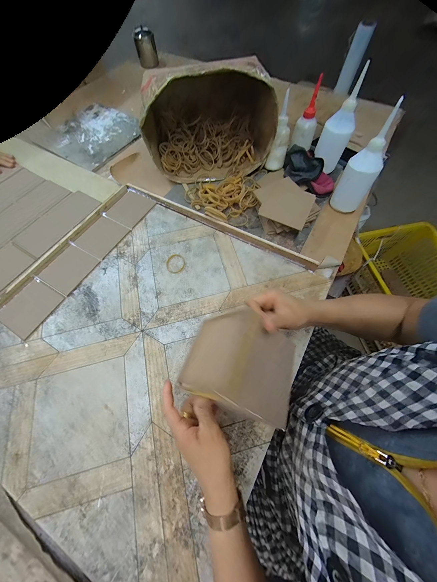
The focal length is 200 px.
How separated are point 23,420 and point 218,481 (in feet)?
1.18

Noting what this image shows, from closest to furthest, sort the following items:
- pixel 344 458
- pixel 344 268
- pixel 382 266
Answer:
pixel 344 458, pixel 344 268, pixel 382 266

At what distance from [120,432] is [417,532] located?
0.36 meters

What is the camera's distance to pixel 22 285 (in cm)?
44.5

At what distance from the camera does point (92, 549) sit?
27.5 cm

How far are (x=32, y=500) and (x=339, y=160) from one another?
0.96 m

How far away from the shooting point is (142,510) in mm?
291

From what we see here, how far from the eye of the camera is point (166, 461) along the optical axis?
31.4 centimetres

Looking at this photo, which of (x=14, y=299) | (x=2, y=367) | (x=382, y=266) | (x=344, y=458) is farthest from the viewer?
(x=382, y=266)

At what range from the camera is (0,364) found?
0.38 metres

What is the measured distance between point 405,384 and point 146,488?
1.229 ft

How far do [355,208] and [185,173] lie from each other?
1.612 ft

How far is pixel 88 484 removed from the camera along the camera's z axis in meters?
0.31

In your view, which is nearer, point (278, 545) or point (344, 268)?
point (278, 545)

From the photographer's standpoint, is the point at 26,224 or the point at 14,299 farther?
the point at 26,224

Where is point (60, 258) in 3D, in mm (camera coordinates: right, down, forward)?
(-383, -80, 479)

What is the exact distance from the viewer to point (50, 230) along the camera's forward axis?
514mm

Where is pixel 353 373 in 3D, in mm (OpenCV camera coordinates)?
(168, 103, 247)

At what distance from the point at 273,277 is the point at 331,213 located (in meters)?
0.26

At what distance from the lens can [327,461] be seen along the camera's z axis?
0.594ft

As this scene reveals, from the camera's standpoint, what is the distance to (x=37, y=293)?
0.45 metres

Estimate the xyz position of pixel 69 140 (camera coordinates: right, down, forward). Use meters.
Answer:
(-0.501, -0.508, 0.667)

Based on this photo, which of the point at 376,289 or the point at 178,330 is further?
the point at 376,289
